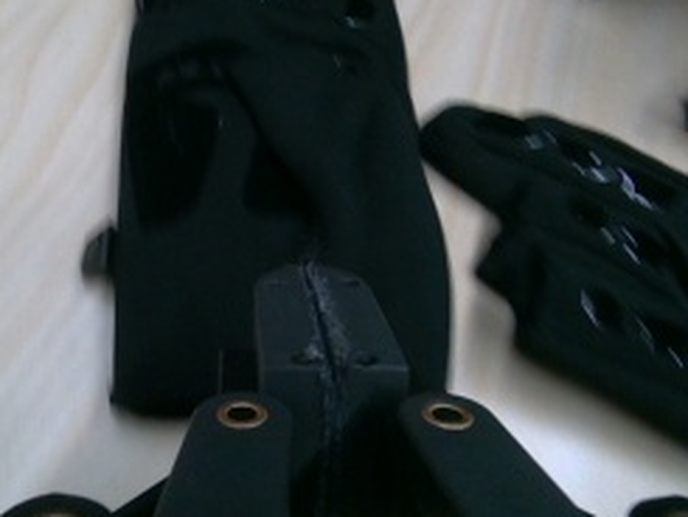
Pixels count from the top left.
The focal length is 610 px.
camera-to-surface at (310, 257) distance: 16.2 centimeters
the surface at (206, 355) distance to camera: 14.1 centimeters
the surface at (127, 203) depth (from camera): 16.5 centimeters
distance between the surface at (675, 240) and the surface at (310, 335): 14.9 centimeters
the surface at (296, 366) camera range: 8.1 centimeters
